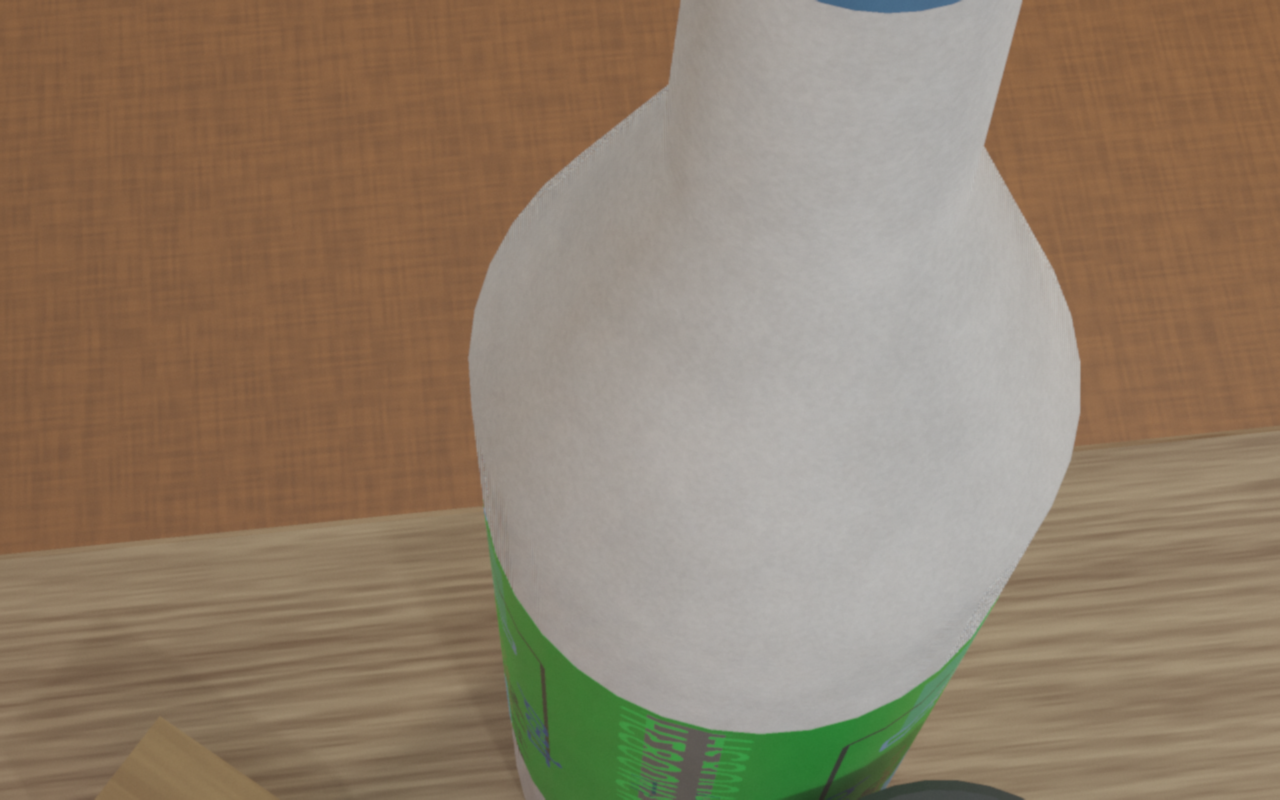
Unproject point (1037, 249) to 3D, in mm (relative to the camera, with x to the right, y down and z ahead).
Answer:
(47, -18, 246)

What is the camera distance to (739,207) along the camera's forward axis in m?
0.195

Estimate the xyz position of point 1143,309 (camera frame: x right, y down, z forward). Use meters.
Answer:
(0.353, -0.063, 1.455)

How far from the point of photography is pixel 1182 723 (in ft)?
1.416

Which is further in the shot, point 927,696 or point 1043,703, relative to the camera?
point 1043,703

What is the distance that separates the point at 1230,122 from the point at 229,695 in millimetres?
1234

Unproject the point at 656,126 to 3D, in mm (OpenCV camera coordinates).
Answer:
(2, -28, 214)

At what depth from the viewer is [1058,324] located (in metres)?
0.247

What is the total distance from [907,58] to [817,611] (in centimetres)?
8.6

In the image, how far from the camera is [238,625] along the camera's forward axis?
0.435m

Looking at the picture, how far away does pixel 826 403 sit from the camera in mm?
215

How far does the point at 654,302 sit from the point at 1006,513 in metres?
0.054

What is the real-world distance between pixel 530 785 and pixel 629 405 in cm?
18.6

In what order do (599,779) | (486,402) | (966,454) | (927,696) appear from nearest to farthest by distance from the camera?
(966,454) → (486,402) → (927,696) → (599,779)

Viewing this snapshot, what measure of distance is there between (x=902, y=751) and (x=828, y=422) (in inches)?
5.20

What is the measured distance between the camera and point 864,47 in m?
0.167

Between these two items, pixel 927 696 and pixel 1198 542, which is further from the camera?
pixel 1198 542

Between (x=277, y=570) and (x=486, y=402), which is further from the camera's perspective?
(x=277, y=570)

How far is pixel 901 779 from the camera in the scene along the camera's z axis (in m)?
0.426

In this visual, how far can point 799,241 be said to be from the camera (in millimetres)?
196

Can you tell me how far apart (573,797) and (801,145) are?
19.6cm

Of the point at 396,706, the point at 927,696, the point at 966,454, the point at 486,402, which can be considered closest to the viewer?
the point at 966,454

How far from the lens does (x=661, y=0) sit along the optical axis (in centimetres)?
154.8
